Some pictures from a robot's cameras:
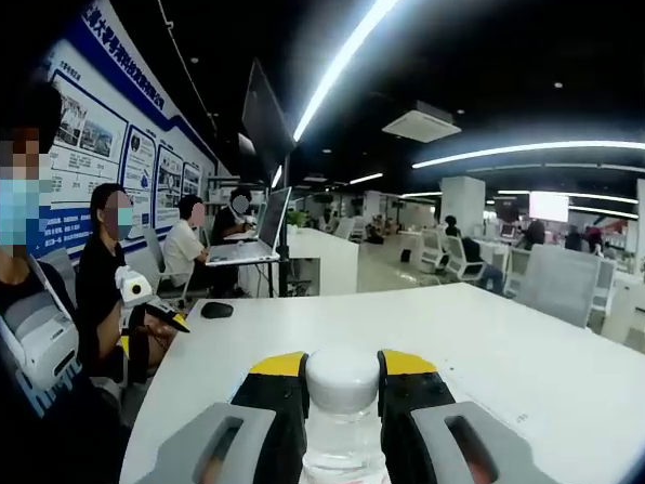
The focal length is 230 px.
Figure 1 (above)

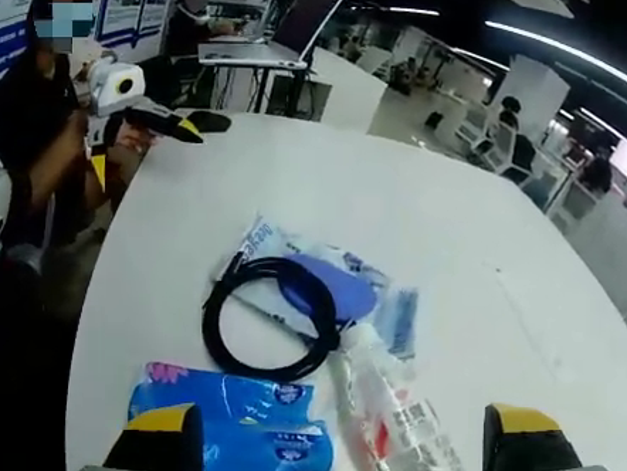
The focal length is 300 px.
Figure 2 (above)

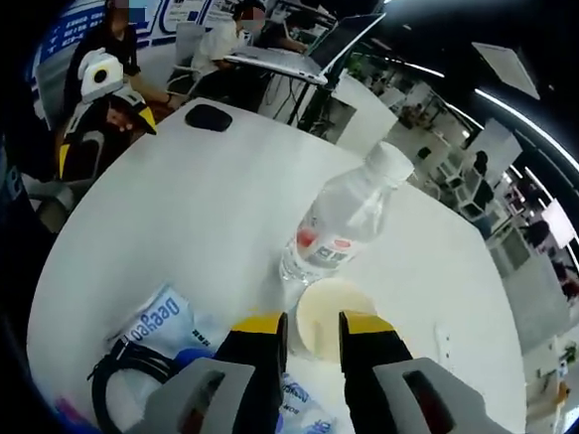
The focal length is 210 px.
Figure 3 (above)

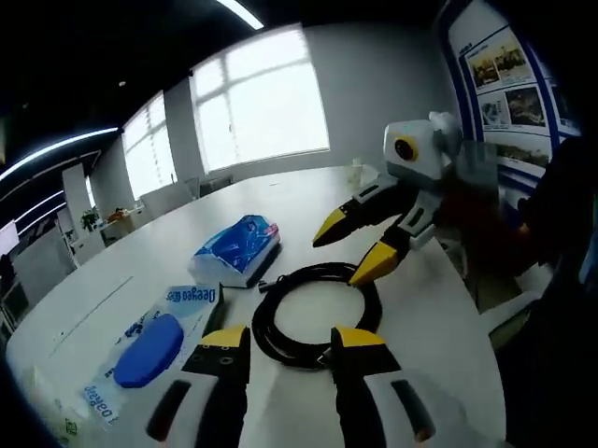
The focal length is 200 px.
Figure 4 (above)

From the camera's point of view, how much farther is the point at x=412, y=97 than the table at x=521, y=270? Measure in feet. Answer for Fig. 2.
approximately 14.9 feet

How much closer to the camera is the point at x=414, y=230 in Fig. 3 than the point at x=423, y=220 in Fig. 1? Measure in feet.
15.6 feet

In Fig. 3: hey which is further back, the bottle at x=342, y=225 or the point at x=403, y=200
the point at x=403, y=200

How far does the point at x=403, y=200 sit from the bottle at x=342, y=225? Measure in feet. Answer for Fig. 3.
approximately 1.4 feet

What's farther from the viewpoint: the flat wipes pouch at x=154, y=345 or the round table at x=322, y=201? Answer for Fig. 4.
the round table

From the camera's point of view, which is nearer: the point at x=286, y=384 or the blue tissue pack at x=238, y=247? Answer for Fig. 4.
the point at x=286, y=384

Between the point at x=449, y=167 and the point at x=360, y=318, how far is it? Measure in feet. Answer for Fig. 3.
approximately 12.0 feet

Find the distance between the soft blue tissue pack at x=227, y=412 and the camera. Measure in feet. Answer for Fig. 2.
approximately 0.6 feet

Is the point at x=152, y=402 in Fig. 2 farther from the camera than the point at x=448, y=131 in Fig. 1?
no

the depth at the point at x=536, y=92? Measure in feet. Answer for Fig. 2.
approximately 11.6 feet

